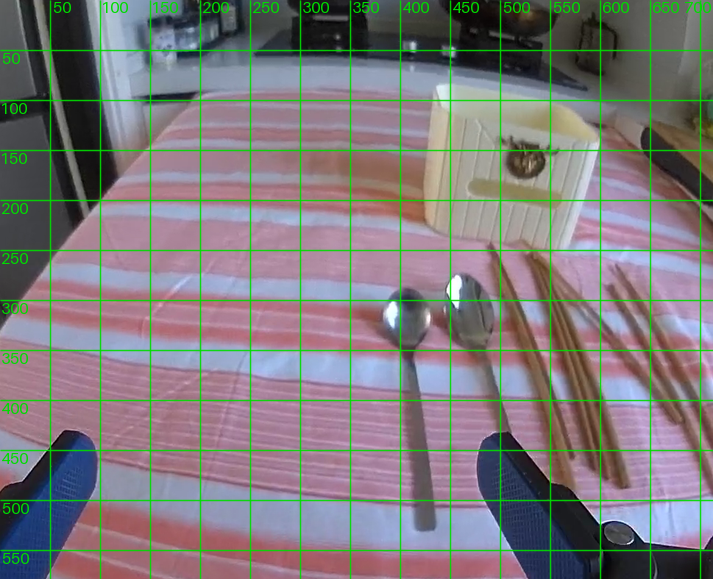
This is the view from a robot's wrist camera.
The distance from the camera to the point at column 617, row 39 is 104.0 cm.
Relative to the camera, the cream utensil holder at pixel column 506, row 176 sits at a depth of 39.7 cm.
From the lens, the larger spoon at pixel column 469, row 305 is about 34.1 cm away.
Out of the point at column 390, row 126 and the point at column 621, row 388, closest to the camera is the point at column 621, row 388.
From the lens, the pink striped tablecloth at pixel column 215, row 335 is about 31.9 cm away.
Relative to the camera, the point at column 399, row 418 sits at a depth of 27.8 cm.
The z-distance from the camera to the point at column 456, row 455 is 25.9 cm.
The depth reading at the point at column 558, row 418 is 28.2 cm.
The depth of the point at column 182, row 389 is 27.8 cm.
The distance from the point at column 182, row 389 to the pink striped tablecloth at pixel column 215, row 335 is 5.4 cm.
